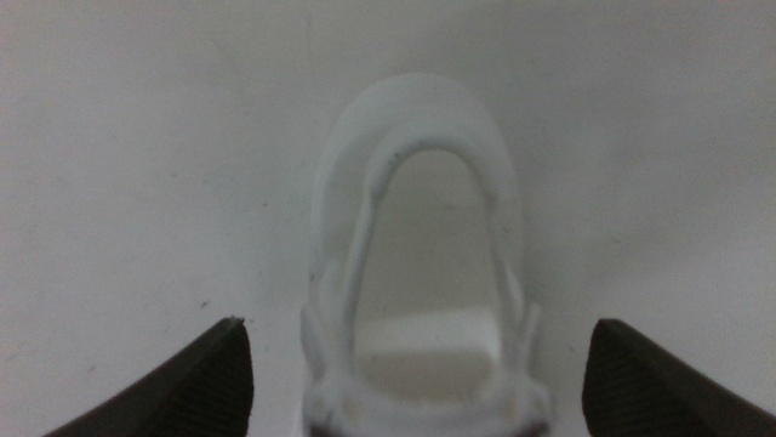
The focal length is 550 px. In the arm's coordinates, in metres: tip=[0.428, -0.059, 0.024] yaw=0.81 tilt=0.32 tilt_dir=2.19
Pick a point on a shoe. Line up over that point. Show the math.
Shoe: pixel (417, 254)
Where the gripper would land: (403, 339)
Error right in the image ~ 0.003 m
Error up in the image ~ 0.023 m
Image right, in the arm's axes = (cos(yaw), sin(yaw)) = (cos(0.81), sin(0.81)) = (0.689, 0.724)
Image up, in the arm's axes = (-sin(yaw), cos(yaw)) = (-0.724, 0.689)
Move = error right * image right + error up * image up = 0.003 * (0.689, 0.724) + 0.023 * (-0.724, 0.689) = (-0.015, 0.018) m
New position = tip + move = (0.428, -0.059) + (-0.015, 0.018) = (0.413, -0.041) m
Length of the move = sqrt((-0.015)**2 + 0.018**2) = 0.023 m
Lined up already (within 0.02 m)? 0.023 >= 0.02, so no
